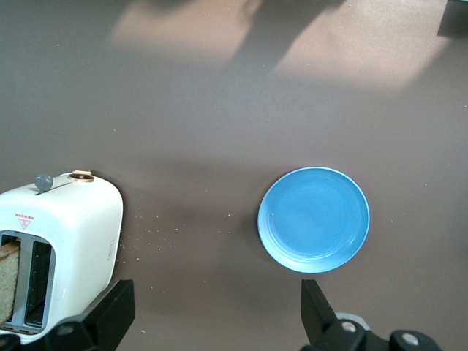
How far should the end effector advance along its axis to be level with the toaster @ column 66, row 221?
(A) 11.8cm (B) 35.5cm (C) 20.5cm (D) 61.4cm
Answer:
(C)
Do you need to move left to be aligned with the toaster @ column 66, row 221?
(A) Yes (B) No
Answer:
(A)
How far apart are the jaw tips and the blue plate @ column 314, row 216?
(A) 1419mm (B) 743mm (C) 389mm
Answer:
(C)
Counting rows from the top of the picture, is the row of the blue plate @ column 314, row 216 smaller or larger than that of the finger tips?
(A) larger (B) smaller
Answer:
(B)
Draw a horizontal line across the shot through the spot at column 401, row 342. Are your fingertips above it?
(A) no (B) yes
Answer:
(B)
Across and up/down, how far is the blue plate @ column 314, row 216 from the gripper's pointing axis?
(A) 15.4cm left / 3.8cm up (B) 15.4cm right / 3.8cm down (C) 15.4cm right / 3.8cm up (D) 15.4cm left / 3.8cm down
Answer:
(B)
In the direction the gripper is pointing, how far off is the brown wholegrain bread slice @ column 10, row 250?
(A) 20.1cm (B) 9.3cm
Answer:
(A)
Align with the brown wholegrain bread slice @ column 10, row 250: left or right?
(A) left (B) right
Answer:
(A)
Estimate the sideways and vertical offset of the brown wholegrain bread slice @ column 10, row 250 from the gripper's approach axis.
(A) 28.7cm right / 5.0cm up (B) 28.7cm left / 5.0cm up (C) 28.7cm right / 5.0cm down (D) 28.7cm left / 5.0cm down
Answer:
(D)
